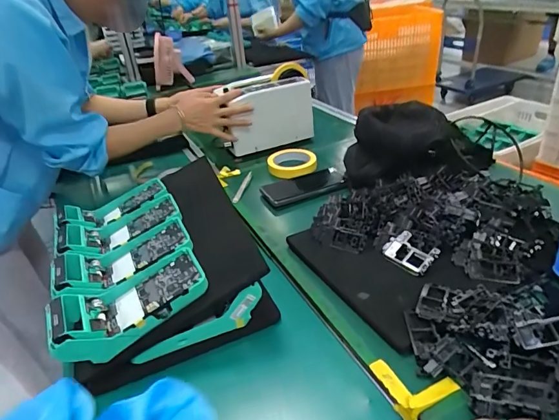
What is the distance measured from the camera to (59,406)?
0.281 m

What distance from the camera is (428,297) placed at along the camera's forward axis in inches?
19.15

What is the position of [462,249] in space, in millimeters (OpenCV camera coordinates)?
(250, 53, 553)

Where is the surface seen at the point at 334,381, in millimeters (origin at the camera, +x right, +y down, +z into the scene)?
(61, 191, 450)

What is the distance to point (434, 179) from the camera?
0.684 m

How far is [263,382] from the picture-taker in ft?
1.505

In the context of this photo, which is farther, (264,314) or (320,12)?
(320,12)

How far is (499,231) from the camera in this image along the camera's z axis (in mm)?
564

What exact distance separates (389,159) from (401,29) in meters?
2.069

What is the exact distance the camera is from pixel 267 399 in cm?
44.7

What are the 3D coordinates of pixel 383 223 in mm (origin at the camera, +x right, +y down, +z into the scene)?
(154, 21, 601)

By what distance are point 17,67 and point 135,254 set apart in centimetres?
35.6

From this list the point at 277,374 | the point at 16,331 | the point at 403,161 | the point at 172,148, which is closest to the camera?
the point at 277,374

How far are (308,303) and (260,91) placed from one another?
59.4 centimetres

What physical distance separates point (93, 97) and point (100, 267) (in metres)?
0.568

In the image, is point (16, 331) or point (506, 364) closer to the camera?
point (506, 364)

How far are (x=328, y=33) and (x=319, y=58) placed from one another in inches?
5.04

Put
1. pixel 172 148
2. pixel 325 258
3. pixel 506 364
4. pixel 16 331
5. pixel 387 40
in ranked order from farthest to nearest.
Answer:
pixel 387 40, pixel 172 148, pixel 16 331, pixel 325 258, pixel 506 364

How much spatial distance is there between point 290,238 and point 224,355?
21.0 cm

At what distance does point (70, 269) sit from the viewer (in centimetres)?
50.1

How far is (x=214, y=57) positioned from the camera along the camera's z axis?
180.1cm

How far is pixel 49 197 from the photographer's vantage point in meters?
0.927

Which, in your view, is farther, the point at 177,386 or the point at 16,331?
the point at 16,331
